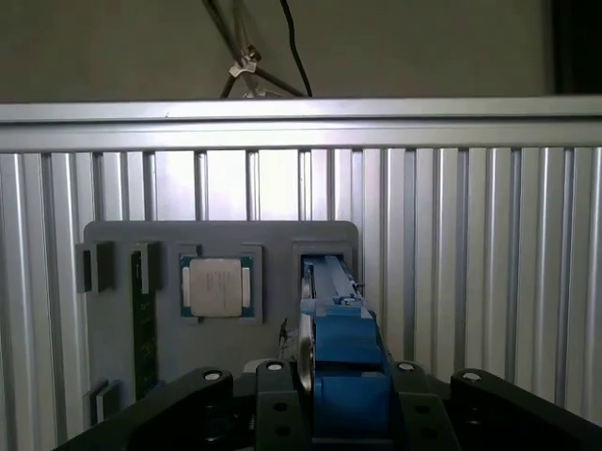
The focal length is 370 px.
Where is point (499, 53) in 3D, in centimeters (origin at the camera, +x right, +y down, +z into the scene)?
(56.2, -50.1, 103.8)

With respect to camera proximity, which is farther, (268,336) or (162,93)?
(162,93)

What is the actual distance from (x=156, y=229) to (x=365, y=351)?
0.677ft

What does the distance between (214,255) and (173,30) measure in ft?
3.38

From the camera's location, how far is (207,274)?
26.4 centimetres

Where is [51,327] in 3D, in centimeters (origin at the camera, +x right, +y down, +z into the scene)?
(-19.6, 7.6, 29.0)

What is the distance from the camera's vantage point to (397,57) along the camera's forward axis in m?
1.04

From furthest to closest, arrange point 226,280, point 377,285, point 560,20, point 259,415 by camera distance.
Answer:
1. point 560,20
2. point 377,285
3. point 226,280
4. point 259,415

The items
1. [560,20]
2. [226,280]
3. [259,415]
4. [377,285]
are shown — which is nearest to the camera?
[259,415]

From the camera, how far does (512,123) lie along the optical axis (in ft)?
0.93

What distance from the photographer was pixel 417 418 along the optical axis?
3.41 inches

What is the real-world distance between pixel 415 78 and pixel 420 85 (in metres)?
0.02

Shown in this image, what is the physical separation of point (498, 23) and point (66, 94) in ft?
4.11

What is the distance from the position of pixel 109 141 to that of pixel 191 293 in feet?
0.43

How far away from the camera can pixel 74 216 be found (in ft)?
0.94

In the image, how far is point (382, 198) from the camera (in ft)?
0.93

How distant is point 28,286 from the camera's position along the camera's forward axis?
0.949 ft

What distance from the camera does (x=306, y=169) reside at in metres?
0.28

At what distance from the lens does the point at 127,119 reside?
0.921ft

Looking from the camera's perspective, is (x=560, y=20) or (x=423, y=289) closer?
(x=423, y=289)

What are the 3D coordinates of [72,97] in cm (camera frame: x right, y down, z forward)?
(-66.3, -39.0, 107.4)

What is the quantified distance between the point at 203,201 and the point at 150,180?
4.4 centimetres

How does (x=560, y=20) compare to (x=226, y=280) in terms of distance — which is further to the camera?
(x=560, y=20)
